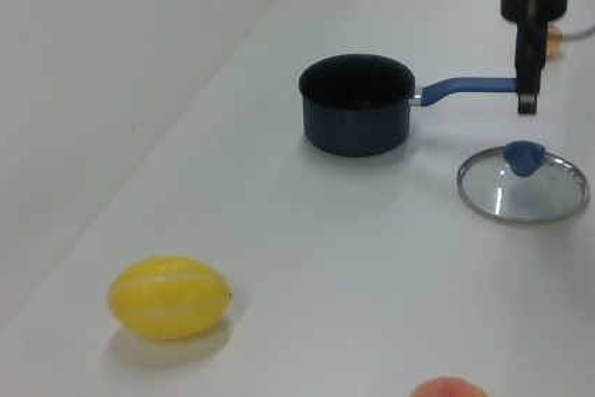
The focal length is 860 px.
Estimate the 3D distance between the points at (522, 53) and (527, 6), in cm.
5.2
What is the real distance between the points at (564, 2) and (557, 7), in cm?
1.3
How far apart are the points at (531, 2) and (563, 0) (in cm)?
4.0
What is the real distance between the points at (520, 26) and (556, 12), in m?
0.041
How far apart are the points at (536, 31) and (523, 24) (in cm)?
1.7
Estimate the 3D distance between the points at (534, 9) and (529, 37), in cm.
3.7
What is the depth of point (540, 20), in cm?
98.2
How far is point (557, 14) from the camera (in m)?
0.984
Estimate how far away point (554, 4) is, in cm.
97.4
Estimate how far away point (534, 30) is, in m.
0.990
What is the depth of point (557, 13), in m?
0.983
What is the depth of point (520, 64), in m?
0.986
